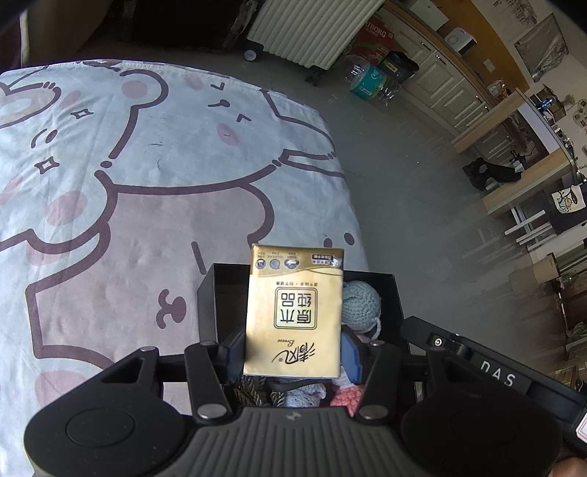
<question>Distance from camera to point 317,295: does it exceed 10 centimetres?</question>
<answer>yes</answer>
<question>Estimate the camera's range to the gold tissue pack seen at 295,312. A rough figure will do.</question>
<answer>14 centimetres</answer>
<question>Tell me whether point 225,204 is closer to the camera than point 481,380.</question>
<answer>no</answer>
<question>How far apart are point 152,330 and the bear-print sheet seen at 128,184 in real space, point to point? A rough figure will do.</question>
<answer>16 centimetres</answer>
<question>Length of the straight line joining the black box seen at 393,294 and point 225,204? A rough figure will do.</question>
<answer>22 centimetres</answer>
<question>need distance the gold tissue pack seen at 295,312 to point 463,173
A rough figure will do.</question>
<answer>185 centimetres</answer>
